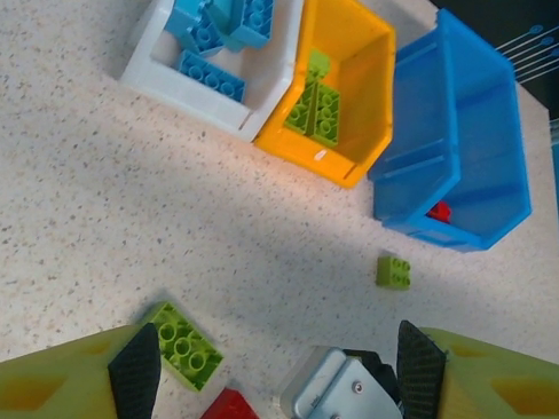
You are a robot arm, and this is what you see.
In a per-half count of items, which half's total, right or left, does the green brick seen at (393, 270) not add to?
Left.
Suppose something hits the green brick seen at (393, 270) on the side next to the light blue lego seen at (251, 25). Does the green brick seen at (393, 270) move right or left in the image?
Right.
